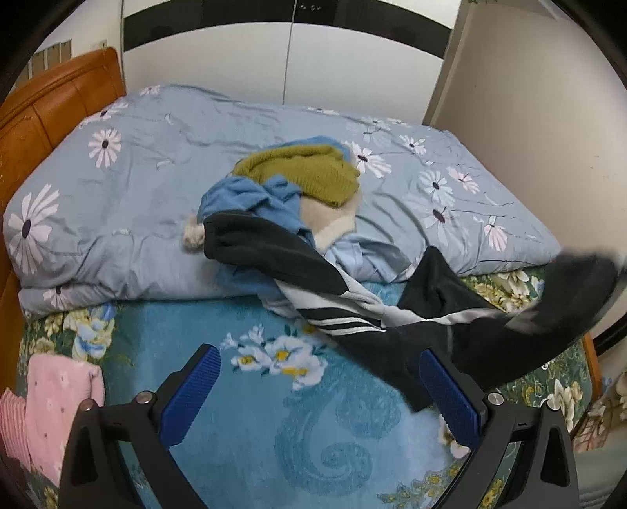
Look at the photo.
How far is the folded pale blue quilt @ x=137, y=196 from where the picture was taken in cm?
52.2 centimetres
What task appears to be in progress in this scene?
Sorting or folding clothes on a bed.
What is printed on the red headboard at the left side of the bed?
The headboard is brown wood, not red.
Depth reading at the spot at x=436, y=316 in cm?
45.1 centimetres
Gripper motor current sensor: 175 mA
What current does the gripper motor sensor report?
175 mA
depth of the black jacket @ x=410, y=350
Use cm.
39.2 centimetres
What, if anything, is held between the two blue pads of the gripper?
Nothing is visibly held between the gripper's blue pads.
